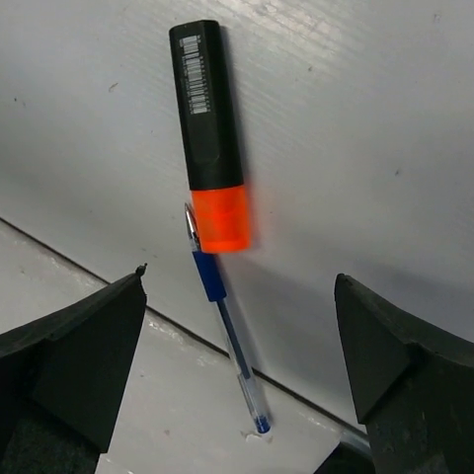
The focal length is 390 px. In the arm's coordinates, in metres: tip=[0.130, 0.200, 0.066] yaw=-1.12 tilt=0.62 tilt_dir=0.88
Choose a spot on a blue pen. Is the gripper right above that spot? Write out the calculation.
Blue pen: at (206, 261)
Spot straight below the gripper: (273, 240)
Offset right in the picture ≈ -0.034 m
Offset up in the picture ≈ -0.013 m
Picture right, in the arm's axes = (cos(yaw), sin(yaw)) = (cos(-1.12), sin(-1.12)) = (0.436, -0.900)
Picture up, in the arm's axes = (-sin(yaw), cos(yaw)) = (0.900, 0.436)
Move = offset right * picture right + offset up * picture up = -0.034 * (0.436, -0.900) + (-0.013) * (0.900, 0.436) = (-0.027, 0.025) m
Goal = tip + move = (0.130, 0.200) + (-0.027, 0.025) = (0.103, 0.225) m
Distance to move = sqrt((-0.027)^2 + 0.025^2) = 0.037 m
Lined up (within 0.02 m)? 0.037 >= 0.02, so no
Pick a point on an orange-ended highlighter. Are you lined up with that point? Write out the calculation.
Orange-ended highlighter: at (203, 99)
Spot straight below the gripper: (273, 240)
Offset right in the picture ≈ -0.029 m
Offset up in the picture ≈ 0.069 m
Picture right, in the arm's axes = (cos(yaw), sin(yaw)) = (cos(-1.12), sin(-1.12)) = (0.436, -0.900)
Picture up, in the arm's axes = (-sin(yaw), cos(yaw)) = (0.900, 0.436)
Move = offset right * picture right + offset up * picture up = -0.029 * (0.436, -0.900) + 0.069 * (0.900, 0.436) = (0.049, 0.056) m
Goal = tip + move = (0.130, 0.200) + (0.049, 0.056) = (0.179, 0.256) m
Distance to move = sqrt(0.049^2 + 0.056^2) = 0.074 m
Lined up (within 0.02 m)? 0.074 >= 0.02, so no
